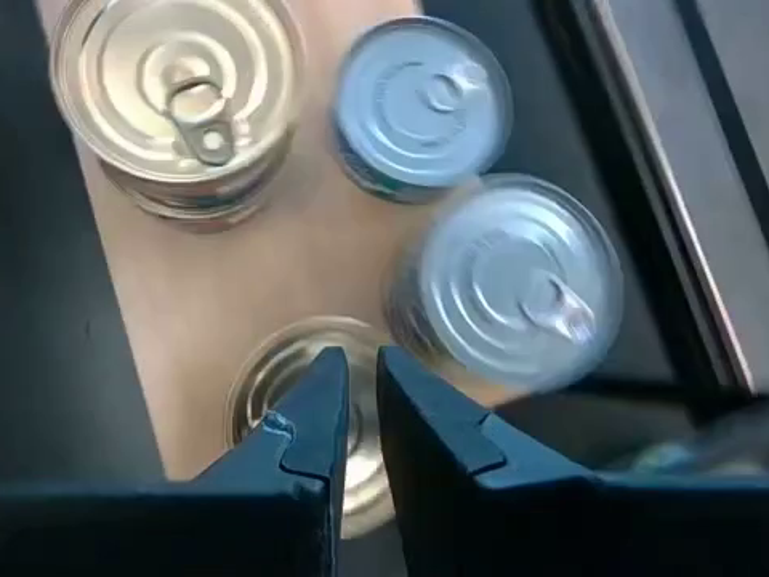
1. How do I reposition the tool tip sideways and up or down so it's aimed at the silver tin @ (423, 112)? In millimetres, please.
right: 39 mm, up: 47 mm
2. How far forward is the silver-topped can @ (177, 71), measured from the fingertips along where the gripper points? In millimetres, please.
approximately 108 mm
3. Compared with the jaws, is the silver-topped can @ (177, 71) on the left or the right?
left
4. How far ahead, along the approach direction, is the silver tin @ (423, 112) from the gripper fingers? In millimetres, please.
approximately 180 mm
5. In the gripper frame, how far must I translate up or down so I'm aligned with the silver-topped can @ (177, 71)? In millimetres, please.
up: 64 mm
